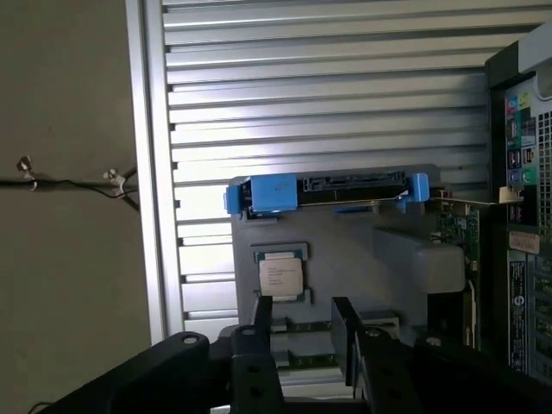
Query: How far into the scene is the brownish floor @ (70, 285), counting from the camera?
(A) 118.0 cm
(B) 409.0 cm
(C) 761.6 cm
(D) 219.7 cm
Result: A
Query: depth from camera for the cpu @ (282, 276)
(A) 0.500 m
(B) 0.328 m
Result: B
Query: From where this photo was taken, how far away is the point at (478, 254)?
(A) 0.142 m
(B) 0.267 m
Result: B
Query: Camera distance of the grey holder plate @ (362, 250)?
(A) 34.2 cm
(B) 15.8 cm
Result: A
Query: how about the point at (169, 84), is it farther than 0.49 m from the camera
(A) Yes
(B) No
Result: B
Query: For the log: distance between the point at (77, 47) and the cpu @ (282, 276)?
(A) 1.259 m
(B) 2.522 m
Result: A
